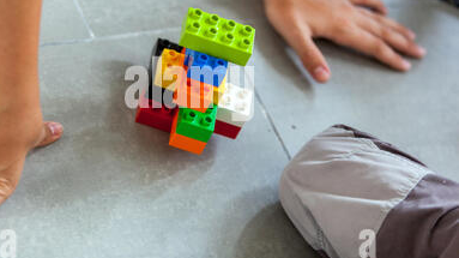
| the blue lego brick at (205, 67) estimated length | 4 cm |
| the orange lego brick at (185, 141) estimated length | 3 cm |
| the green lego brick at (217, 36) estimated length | 6 cm |
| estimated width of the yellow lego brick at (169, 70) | 3 cm |
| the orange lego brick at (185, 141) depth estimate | 64 cm |
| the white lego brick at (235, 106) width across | 3 cm |
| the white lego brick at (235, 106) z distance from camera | 65 cm |
